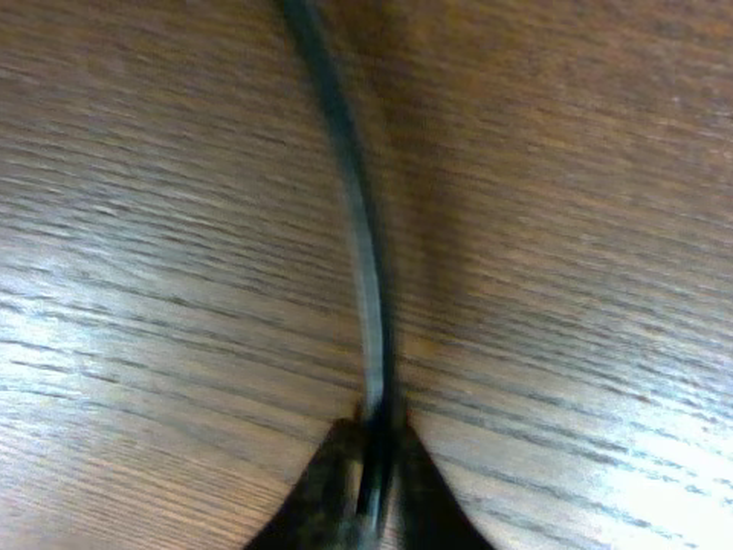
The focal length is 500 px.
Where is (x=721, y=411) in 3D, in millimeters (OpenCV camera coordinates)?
(65, 25, 89)

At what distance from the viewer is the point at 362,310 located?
0.093m

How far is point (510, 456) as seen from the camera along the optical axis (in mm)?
98

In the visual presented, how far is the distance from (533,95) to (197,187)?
6.0 cm

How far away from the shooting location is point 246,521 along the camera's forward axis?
0.374 ft

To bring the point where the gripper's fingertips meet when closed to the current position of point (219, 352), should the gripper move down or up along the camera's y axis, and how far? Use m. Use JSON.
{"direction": "up", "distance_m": 0.019}

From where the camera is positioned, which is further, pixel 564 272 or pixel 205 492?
pixel 205 492

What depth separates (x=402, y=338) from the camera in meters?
0.094

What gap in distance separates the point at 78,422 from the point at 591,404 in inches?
4.31

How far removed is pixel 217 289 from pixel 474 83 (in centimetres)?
6.0

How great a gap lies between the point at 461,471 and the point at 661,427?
0.039 metres

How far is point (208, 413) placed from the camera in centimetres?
10.6

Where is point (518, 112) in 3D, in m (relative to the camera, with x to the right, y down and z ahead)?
(0.025, -0.026, 0.079)

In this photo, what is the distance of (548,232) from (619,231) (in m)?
0.011

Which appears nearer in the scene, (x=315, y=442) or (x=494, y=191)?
(x=494, y=191)

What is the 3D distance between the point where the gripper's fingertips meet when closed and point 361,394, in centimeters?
1.2

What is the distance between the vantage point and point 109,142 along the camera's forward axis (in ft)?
0.299

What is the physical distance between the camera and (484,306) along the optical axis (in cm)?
8.9

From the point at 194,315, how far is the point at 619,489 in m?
0.091

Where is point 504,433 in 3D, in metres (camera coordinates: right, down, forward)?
(0.027, 0.031, 0.097)

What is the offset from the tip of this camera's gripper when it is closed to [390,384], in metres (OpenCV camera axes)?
(0.003, -0.013, 0.001)

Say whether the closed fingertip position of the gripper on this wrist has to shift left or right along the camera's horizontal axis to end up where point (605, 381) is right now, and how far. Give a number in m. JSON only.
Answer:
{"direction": "right", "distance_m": 0.042}

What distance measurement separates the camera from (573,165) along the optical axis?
0.262 ft

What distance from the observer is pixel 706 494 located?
9.4cm

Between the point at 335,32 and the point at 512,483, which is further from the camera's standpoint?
the point at 512,483
